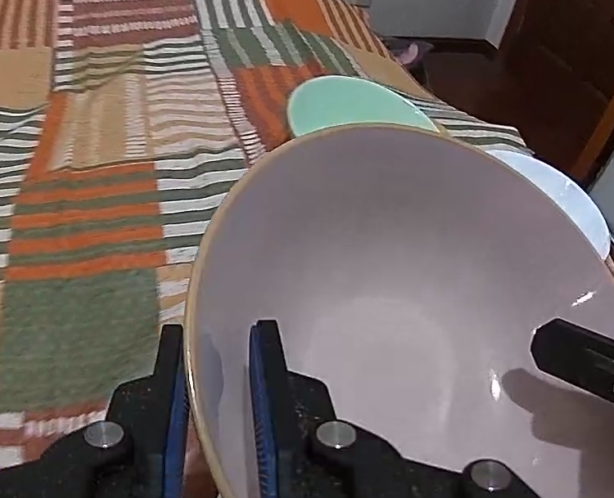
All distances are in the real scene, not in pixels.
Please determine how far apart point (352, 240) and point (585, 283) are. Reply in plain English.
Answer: The estimated distance from point (585, 283) to point (352, 240) is 9.0 centimetres.
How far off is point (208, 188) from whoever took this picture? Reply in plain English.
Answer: Point (208, 188) sits 38.5 centimetres from the camera.
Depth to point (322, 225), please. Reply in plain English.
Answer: From the lens, point (322, 225) is about 15.4 centimetres away.
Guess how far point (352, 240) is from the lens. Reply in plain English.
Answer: The distance between the camera and point (352, 240) comes out to 16.3 centimetres.
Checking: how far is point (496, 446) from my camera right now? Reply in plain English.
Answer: The picture puts point (496, 446) at a depth of 15.6 centimetres.
